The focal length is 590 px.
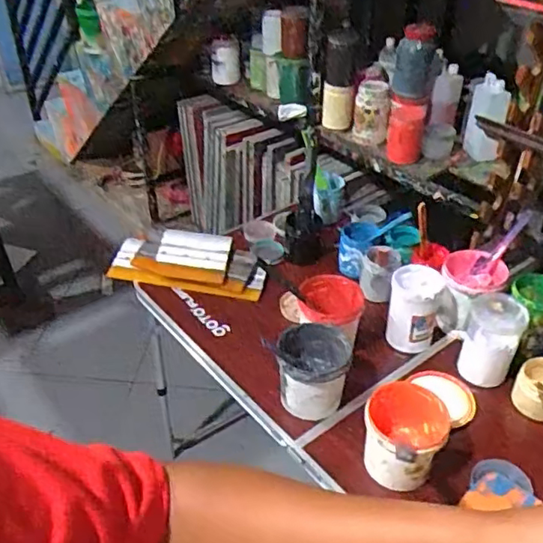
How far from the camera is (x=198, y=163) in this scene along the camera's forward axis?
87.75 inches

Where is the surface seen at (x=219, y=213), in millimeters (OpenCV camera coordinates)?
(-207, -231, 2372)

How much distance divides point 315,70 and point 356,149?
0.800 feet

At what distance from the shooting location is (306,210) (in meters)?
1.37

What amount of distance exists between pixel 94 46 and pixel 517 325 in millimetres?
1902

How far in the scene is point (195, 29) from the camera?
1.91 m

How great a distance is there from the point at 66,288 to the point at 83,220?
61.7 cm

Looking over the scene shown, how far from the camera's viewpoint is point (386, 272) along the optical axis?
1235 mm

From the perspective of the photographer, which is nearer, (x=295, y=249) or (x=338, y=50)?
(x=295, y=249)

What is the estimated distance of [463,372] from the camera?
1096 mm

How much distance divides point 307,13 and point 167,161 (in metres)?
1.14

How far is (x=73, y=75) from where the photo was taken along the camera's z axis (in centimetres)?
253.9

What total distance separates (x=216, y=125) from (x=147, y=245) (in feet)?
2.90

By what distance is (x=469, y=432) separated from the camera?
110.9 cm

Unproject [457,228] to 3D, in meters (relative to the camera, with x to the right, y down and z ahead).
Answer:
(0.480, -0.110, 1.517)

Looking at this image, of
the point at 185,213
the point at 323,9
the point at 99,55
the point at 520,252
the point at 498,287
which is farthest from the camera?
the point at 185,213

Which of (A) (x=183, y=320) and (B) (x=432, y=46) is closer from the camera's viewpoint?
(A) (x=183, y=320)

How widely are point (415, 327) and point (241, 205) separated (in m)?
1.26

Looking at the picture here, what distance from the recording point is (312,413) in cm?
102.3

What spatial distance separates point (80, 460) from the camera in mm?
345

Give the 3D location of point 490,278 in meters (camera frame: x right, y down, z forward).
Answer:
(0.447, 0.015, 1.192)

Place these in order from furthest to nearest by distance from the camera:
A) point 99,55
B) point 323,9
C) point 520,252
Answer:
1. point 99,55
2. point 323,9
3. point 520,252

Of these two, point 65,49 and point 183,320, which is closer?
point 183,320
